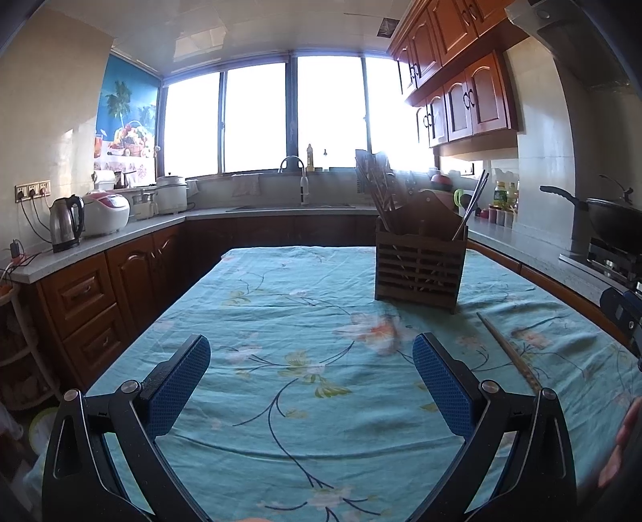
### How far is the spot at pixel (334, 421) to the spot at pixel (433, 279)?
(a) 0.542 m
(b) 1.105 m
(c) 0.266 m
c

### How much distance lies between the spot at pixel (315, 368) and the spot at pixel (250, 165), point to point?
(a) 7.495 m
(b) 3.984 m
(c) 2.118 m
(d) 1.126 m
c

### Need to know how much deeper the spot at pixel (149, 259) is than the spot at pixel (433, 279).
(a) 1.070 m
(b) 1.550 m
(c) 2.244 m
(d) 0.739 m
d

### Work out whether the spot at pixel (315, 368) or the spot at pixel (201, 198) is the more distant one.
(a) the spot at pixel (315, 368)
(b) the spot at pixel (201, 198)
b

### what is distance of the spot at pixel (250, 165) to the camera
(a) 1.356 m
(b) 2.050 m
(c) 0.593 m
(d) 0.897 m
b

### What's the depth of the spot at pixel (334, 421) in this frame?
(a) 0.077 m
(b) 0.179 m
(c) 0.117 m
(d) 0.050 m
b

### Camera-to-spot at pixel (238, 128) range?
(a) 1.233 m
(b) 1.953 m
b

### What distance separates the spot at pixel (201, 198) from the spot at pixel (238, 128)?
(a) 0.725 m
(b) 0.462 m
a

